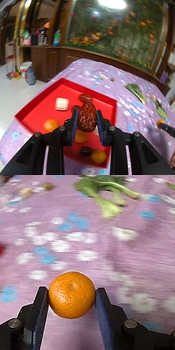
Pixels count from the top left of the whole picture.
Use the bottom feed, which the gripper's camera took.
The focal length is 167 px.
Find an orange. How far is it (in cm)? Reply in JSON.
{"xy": [72, 295], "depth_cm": 10.8}
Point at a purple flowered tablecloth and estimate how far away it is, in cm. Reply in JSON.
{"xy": [127, 256], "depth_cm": 19.2}
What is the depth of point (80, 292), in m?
0.110
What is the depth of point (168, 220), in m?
0.218
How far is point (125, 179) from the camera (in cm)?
34.7
